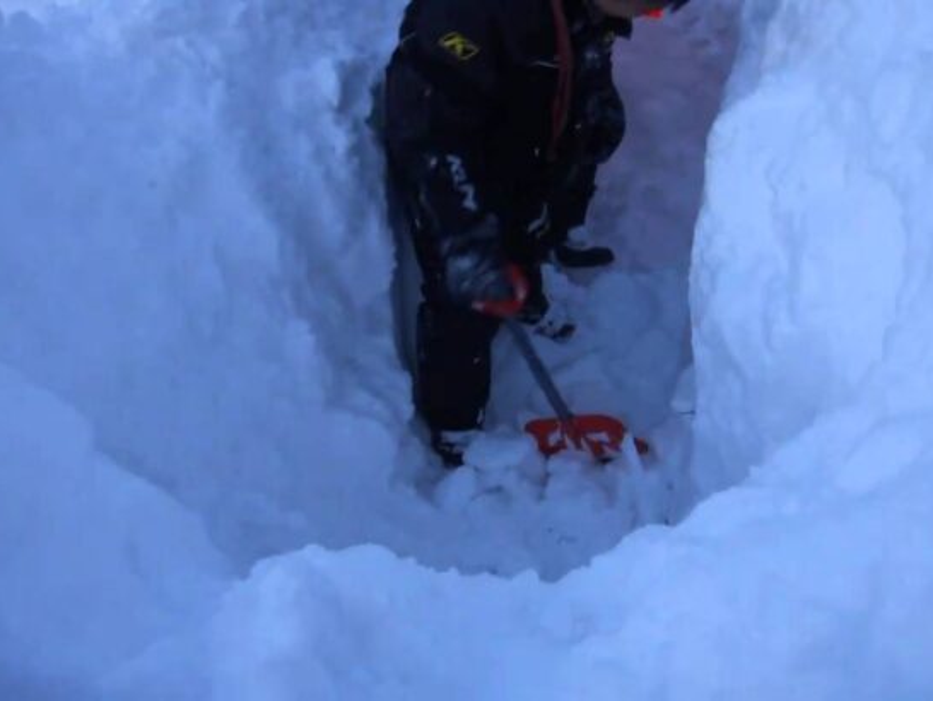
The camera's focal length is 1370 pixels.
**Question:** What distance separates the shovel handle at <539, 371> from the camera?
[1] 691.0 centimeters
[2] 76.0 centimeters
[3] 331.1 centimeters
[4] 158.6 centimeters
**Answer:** [3]

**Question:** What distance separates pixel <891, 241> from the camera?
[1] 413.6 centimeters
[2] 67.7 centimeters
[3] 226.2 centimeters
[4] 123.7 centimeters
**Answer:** [3]

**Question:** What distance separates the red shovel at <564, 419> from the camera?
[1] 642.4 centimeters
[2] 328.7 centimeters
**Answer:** [2]

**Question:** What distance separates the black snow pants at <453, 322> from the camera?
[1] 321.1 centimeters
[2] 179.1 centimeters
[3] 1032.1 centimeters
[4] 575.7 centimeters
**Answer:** [1]

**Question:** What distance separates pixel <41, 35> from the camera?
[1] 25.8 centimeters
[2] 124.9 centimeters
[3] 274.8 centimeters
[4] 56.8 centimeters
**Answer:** [3]

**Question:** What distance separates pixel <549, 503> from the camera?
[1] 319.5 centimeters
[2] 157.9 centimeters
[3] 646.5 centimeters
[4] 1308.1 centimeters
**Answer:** [1]

